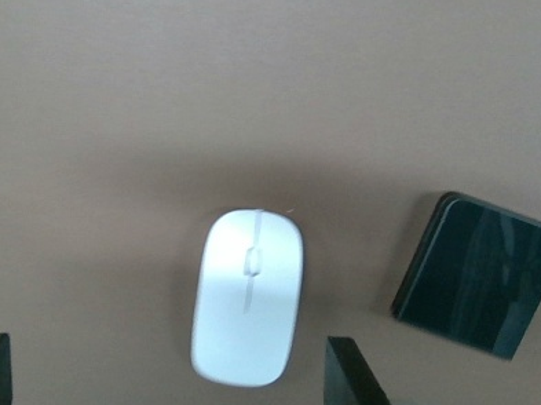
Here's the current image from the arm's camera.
<question>Which would a vertical shutter slit moving right-to-left across the frame expose first, the phone at [478, 273] or the white mouse at [247, 296]?</question>
<answer>The phone.</answer>
<question>Suppose a coordinate system puts the white mouse at [247, 296] at a higher x than the phone at [478, 273]. Toward which image side, right or left, does x increase?</question>
<answer>Left.</answer>
